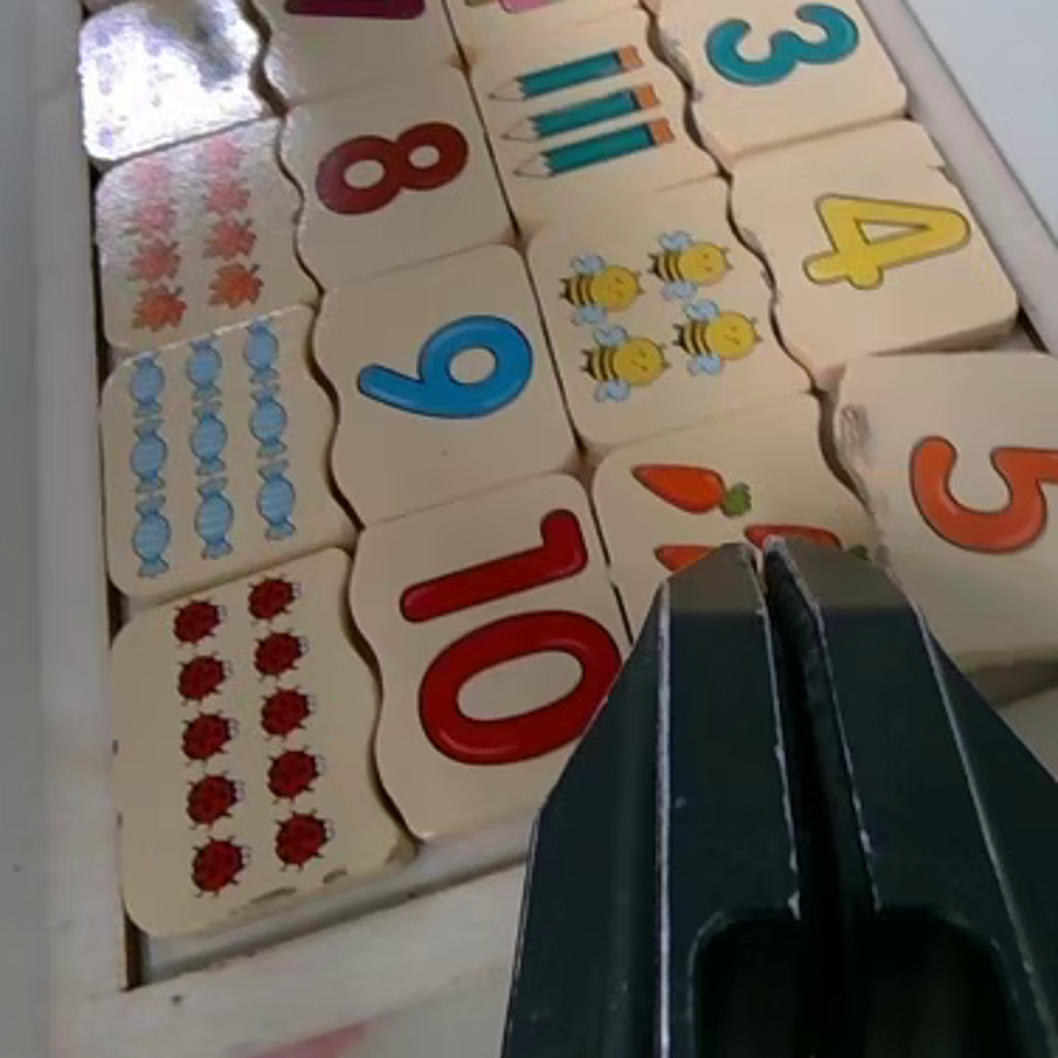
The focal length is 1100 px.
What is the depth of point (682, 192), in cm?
14.4
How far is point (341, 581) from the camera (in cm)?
12.3
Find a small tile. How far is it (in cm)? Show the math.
Location: (218, 423)
Endpoints: (105, 477), (329, 434)
Span in pixels = sqrt((329 - 105)^2 + (477 - 434)^2) = 228 px
Physical span ≈ 2.8 cm
Depth = focal length * physical span / span in pixels = 1100 * 2.8 / 228 = 13.5 cm
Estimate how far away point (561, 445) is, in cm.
12.7
